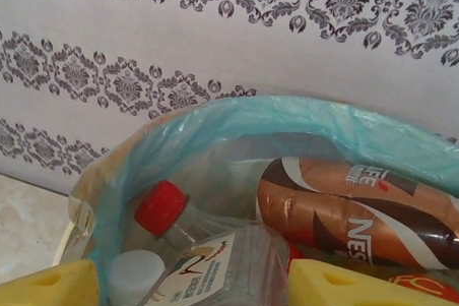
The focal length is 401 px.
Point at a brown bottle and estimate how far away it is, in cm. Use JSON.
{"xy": [374, 221], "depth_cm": 22.4}
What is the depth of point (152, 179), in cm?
23.1
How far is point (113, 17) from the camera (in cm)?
36.8
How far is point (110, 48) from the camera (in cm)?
39.0
